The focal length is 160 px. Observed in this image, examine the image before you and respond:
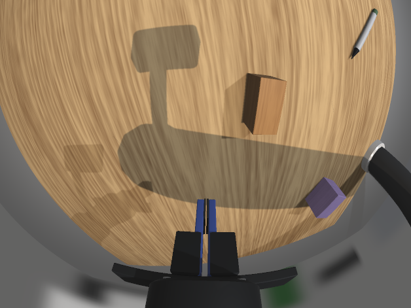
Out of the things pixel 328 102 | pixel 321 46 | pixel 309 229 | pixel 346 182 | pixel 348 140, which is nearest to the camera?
pixel 321 46

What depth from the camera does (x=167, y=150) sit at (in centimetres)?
20.6

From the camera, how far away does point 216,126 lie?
193 millimetres

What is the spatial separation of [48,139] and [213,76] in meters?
0.269

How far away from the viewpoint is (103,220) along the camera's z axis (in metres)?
0.288

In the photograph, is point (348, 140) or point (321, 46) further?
point (348, 140)

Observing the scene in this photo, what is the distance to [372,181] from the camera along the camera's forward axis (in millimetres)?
1465

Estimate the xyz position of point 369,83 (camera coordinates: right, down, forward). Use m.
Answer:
(0.293, -0.125, 0.161)

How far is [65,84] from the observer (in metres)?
0.137

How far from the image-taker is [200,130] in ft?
0.638

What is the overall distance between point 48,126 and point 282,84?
1.044ft

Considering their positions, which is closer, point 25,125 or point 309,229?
point 25,125

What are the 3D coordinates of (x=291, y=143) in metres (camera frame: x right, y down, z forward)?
(0.127, -0.016, 0.216)

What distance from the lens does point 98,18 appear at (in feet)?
0.338

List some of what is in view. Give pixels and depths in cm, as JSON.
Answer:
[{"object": "block", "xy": [263, 103], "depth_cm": 14.2}]

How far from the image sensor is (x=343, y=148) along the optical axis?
234 mm

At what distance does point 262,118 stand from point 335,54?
0.526 ft

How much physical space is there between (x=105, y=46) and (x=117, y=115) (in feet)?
0.281
